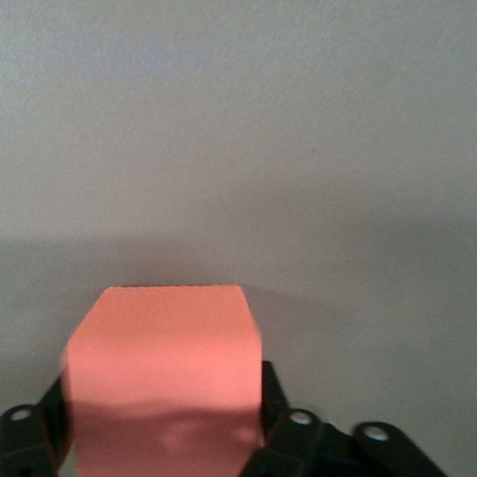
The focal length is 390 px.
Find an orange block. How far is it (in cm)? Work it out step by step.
Pixel: (163, 375)
Opposite edges: (64, 381), (260, 381)
Size in pixels = 260 - 64 = 196 px
True size: about 6.1 cm
Distance = focal length * true size / size in pixels = 390 * 6.1 / 196 = 12.1 cm
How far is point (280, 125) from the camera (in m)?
0.158
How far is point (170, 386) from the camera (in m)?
0.117
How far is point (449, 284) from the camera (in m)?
0.175
